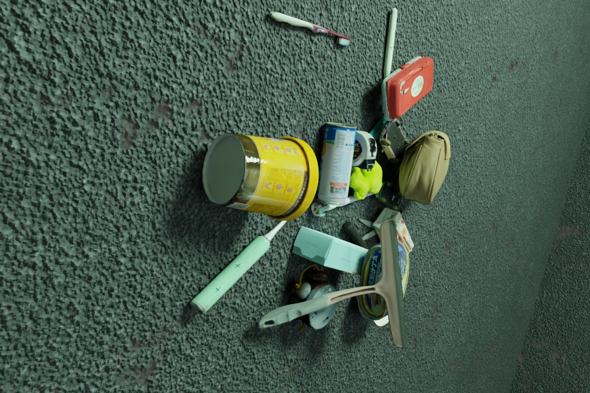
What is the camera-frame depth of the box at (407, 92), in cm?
97.4
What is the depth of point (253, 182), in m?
0.612
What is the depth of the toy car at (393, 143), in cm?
99.2
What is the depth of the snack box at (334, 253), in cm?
90.0
